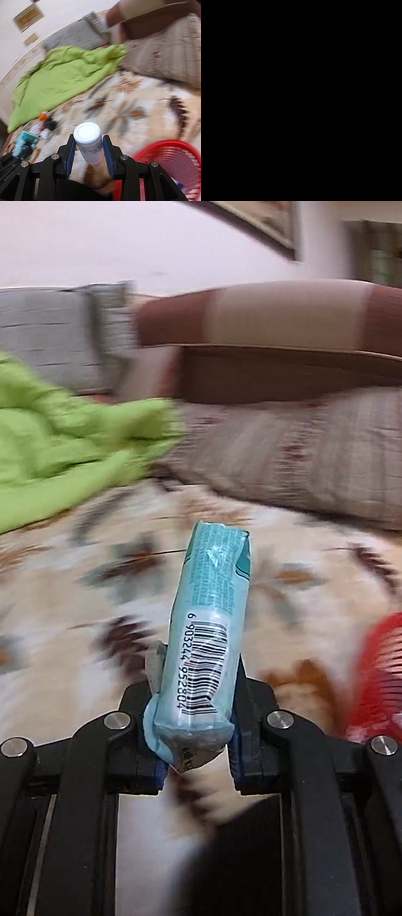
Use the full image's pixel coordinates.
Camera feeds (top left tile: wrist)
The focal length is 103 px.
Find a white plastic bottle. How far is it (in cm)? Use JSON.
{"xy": [89, 143], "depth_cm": 11.0}
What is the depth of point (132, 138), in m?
0.257
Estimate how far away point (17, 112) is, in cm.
79.5
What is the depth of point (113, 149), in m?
0.097
